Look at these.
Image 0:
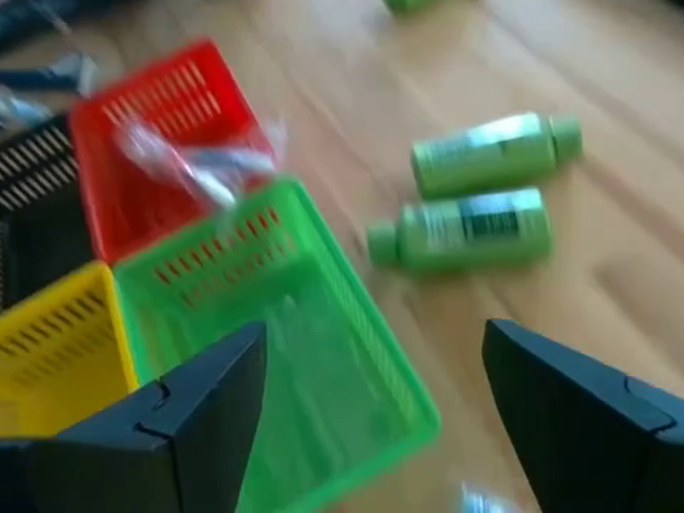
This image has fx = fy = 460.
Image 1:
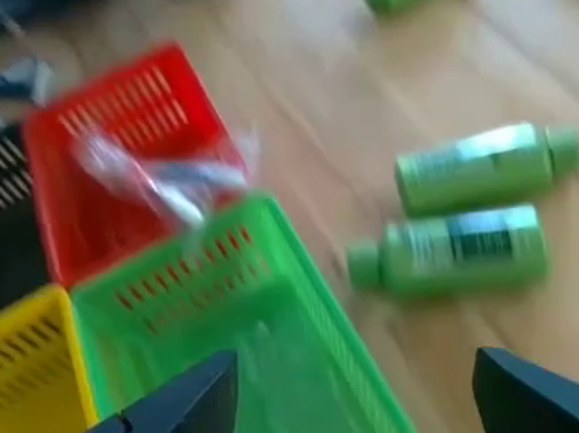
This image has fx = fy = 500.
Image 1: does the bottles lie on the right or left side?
Right
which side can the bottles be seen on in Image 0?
Right
